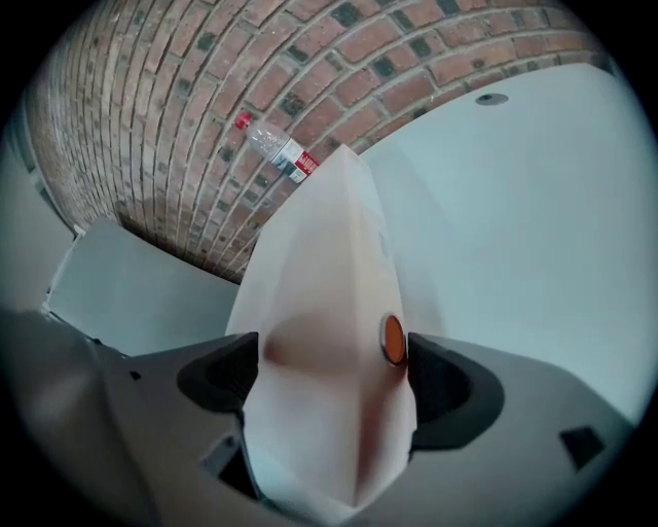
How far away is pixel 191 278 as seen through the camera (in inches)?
23.65

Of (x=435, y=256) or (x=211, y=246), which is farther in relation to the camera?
(x=211, y=246)

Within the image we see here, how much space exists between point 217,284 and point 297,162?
0.73 metres

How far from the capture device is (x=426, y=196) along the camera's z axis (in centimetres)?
15.3

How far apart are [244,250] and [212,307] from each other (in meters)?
0.33

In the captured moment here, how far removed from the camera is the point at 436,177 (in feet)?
0.49

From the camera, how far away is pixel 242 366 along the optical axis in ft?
0.20

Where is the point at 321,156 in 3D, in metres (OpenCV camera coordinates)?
(-0.017, -0.236, 0.310)

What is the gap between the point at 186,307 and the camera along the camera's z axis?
0.54 metres

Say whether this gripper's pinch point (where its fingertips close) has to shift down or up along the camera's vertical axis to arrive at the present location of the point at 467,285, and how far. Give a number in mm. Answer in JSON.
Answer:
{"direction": "up", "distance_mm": 35}

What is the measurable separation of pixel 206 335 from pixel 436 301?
851mm

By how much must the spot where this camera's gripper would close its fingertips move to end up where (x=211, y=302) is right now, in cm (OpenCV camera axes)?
(-56.5, 14.1, 53.3)

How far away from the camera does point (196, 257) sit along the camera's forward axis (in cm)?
69.3

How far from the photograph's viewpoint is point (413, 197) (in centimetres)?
16.5

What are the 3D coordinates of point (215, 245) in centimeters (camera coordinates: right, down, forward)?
(-50.5, -7.5, 60.2)

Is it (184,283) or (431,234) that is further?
(184,283)

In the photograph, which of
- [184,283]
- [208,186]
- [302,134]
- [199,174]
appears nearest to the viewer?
[302,134]

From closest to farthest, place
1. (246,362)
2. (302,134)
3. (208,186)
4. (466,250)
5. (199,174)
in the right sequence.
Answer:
1. (246,362)
2. (466,250)
3. (302,134)
4. (199,174)
5. (208,186)

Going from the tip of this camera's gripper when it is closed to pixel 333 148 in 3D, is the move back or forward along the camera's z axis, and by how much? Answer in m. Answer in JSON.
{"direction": "forward", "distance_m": 0.190}

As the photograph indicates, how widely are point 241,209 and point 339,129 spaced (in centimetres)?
36.7

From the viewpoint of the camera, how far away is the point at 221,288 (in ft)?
2.31

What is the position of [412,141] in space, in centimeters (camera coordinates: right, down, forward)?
(14.1, -20.3, 20.4)

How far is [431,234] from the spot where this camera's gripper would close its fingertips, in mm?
136

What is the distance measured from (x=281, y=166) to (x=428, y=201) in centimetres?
27.2

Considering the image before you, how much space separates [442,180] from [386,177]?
0.296 feet

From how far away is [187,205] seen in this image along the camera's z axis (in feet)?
1.35

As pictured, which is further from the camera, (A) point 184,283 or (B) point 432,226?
(A) point 184,283
